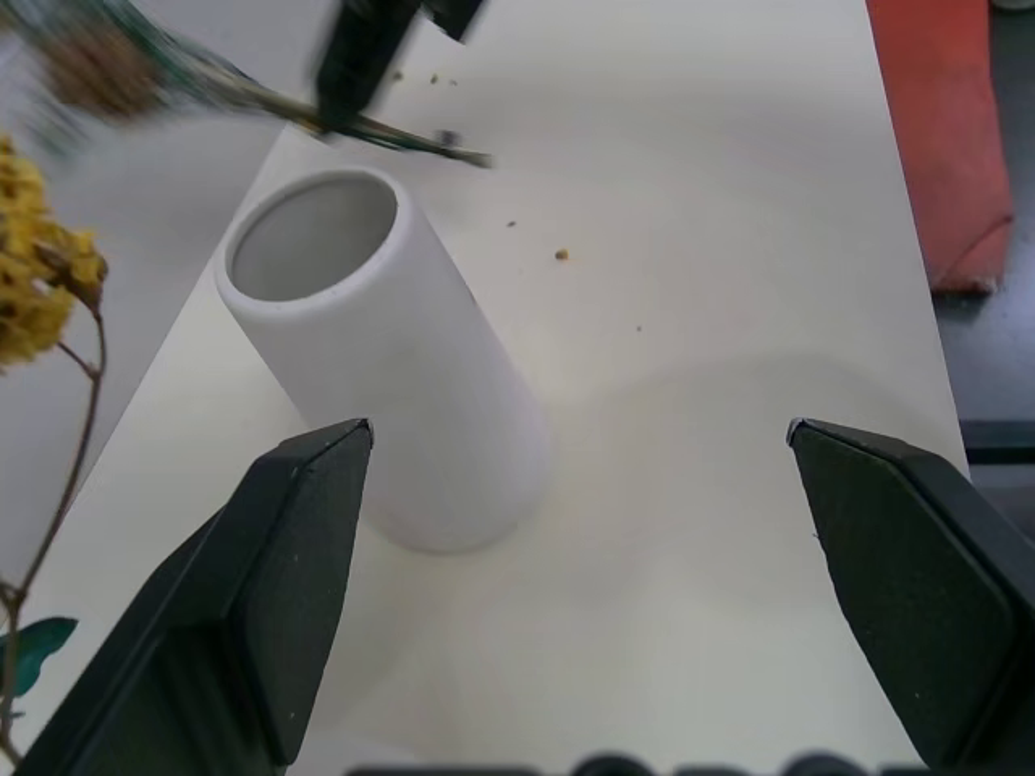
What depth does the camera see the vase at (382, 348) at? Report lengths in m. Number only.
0.172

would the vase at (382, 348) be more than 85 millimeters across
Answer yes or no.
no

